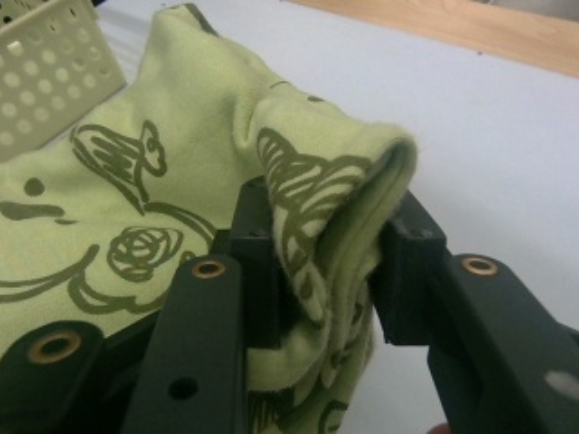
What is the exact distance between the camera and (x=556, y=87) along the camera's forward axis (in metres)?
0.256

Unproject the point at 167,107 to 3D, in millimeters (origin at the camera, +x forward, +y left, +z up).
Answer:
(126, 39, 35)

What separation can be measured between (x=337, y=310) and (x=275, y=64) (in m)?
0.280

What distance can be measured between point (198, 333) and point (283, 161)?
0.044 m

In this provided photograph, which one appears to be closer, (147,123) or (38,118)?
(147,123)

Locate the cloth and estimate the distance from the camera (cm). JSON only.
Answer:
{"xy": [321, 225], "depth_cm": 7.7}

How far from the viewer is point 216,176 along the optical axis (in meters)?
0.121

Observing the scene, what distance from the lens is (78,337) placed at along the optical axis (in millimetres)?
61

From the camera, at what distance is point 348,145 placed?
3.19 inches

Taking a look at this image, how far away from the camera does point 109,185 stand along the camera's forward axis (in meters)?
0.139

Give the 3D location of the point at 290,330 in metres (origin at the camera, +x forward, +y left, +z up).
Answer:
(0.084, 0.000, -0.024)

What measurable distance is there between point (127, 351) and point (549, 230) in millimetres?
208

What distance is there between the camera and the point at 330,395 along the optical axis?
0.304 feet

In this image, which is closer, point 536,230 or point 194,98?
point 194,98

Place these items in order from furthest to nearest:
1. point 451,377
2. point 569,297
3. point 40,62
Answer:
point 40,62 → point 569,297 → point 451,377

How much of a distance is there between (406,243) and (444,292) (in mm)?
12

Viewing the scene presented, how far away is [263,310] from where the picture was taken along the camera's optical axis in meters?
0.079

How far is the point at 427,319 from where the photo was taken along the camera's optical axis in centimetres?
8.0
